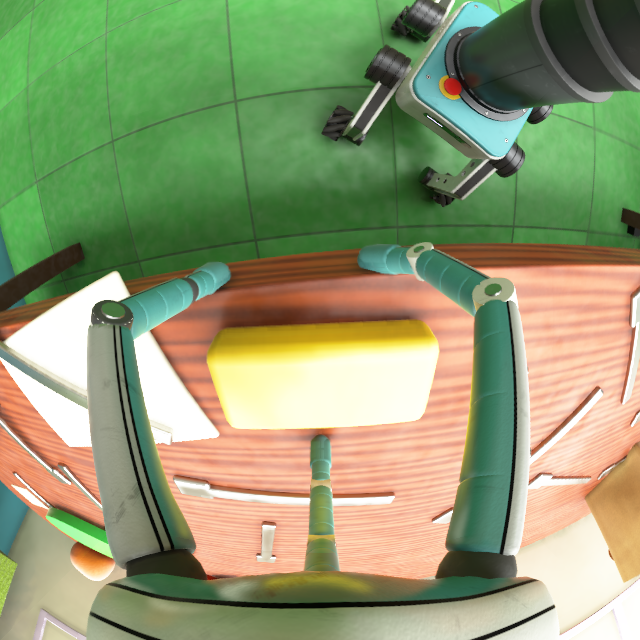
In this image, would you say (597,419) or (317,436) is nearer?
(317,436)

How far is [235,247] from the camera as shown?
909mm

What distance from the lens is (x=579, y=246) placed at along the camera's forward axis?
0.180 metres

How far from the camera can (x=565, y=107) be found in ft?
2.032

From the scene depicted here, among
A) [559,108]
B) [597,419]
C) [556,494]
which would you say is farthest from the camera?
[559,108]

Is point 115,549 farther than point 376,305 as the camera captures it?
No

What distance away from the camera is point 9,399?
20.9 centimetres

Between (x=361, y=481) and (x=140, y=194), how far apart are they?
39.93 inches

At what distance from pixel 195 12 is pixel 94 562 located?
1.706 metres

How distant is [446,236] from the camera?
89.7cm

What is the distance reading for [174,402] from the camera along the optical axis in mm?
185

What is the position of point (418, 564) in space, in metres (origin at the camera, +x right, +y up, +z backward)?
(0.215, -0.533, -0.467)

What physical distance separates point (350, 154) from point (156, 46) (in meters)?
0.751

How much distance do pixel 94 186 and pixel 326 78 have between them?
854 millimetres

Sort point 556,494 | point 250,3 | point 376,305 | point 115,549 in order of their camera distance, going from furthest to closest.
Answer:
point 250,3 → point 556,494 → point 376,305 → point 115,549

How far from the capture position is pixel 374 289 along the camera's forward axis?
6.01 inches

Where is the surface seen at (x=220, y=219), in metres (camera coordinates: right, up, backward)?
(-0.313, 0.316, -0.861)

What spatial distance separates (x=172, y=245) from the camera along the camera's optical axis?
895mm

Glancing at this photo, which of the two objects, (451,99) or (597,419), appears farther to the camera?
(451,99)

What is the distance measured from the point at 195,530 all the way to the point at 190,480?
187 millimetres

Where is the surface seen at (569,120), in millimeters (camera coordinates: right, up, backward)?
(931, 745, -643)

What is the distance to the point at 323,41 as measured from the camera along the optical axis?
0.590 m

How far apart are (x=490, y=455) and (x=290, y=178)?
89.0 cm
